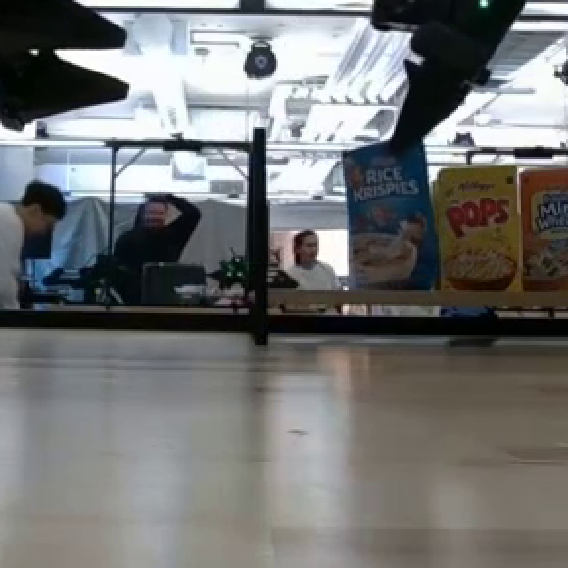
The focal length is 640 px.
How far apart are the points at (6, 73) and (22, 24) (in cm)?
9.9
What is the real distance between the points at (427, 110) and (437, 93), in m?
0.02
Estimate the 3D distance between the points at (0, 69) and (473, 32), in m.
0.37
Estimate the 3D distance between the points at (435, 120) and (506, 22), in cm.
9.4
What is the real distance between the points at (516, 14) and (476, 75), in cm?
9.2
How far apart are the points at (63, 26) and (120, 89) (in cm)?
7.7
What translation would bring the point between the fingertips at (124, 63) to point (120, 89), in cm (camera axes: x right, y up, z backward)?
-0.7, -1.0, -2.7
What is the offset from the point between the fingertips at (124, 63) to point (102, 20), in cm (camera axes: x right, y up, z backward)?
-0.7, 1.6, 3.5
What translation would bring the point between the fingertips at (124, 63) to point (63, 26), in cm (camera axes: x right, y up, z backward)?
-2.8, 0.9, 4.5
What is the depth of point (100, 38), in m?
0.38
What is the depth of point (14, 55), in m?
0.44
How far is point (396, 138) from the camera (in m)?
0.55
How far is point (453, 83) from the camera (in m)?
0.51
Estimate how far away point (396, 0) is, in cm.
51.8
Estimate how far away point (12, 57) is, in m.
0.43
